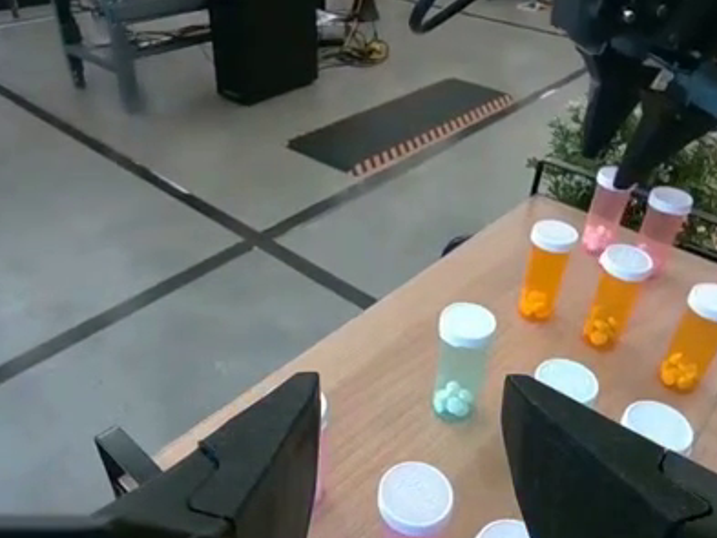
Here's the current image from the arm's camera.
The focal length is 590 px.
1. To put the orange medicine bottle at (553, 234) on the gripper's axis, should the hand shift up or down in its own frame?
down
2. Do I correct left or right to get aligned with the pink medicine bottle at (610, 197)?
right
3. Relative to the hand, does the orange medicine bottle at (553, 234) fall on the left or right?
right
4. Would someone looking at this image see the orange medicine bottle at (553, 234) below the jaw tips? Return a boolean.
false
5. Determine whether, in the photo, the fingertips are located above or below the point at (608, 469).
above
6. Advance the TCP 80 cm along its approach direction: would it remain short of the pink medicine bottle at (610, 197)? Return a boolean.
false
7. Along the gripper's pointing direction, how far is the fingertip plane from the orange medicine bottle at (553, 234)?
about 24.7 cm
